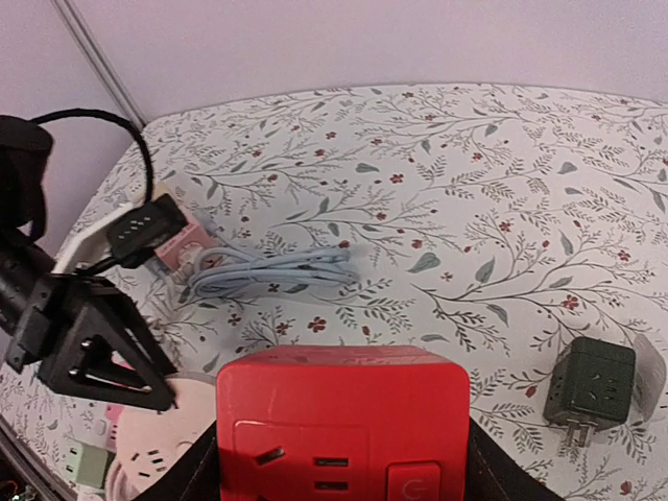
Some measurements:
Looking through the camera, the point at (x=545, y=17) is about fifteen inches away.
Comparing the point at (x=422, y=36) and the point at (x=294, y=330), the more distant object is the point at (x=422, y=36).
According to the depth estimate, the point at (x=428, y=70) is twenty inches from the camera.
